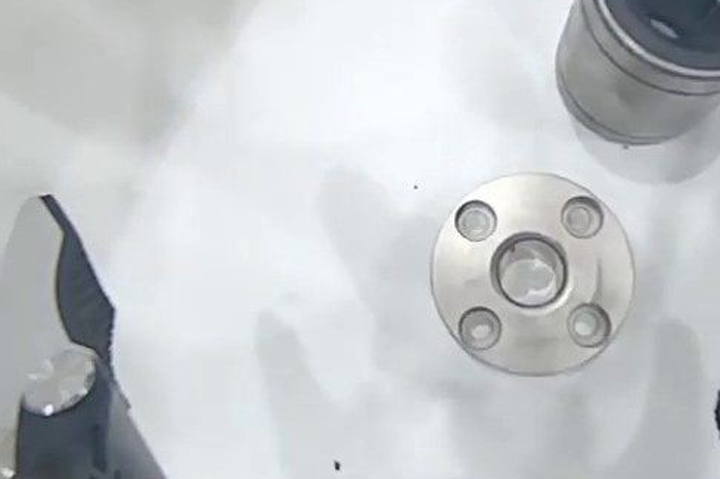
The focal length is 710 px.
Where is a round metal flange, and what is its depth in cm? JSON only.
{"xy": [534, 271], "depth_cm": 21.2}
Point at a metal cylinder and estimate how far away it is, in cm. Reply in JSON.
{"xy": [691, 3], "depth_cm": 18.5}
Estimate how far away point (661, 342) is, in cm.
20.6
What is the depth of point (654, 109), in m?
0.183
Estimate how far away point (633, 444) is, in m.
0.202
